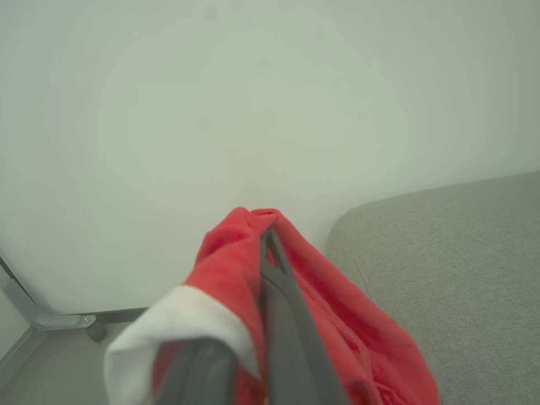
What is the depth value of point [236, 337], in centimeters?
5.9 cm
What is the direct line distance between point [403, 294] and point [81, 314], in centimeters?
93.4 cm
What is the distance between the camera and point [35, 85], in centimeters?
53.4 cm
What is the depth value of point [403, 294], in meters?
0.301 m
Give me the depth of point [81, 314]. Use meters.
0.814 m
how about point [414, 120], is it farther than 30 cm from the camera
yes
